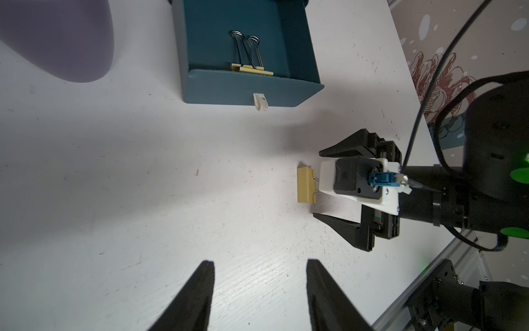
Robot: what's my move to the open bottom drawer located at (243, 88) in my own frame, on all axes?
21mm left, 61mm up and 178mm forward, gripper frame.
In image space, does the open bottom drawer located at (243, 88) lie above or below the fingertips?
The open bottom drawer located at (243, 88) appears above the fingertips in the picture.
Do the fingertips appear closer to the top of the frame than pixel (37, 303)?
Yes.
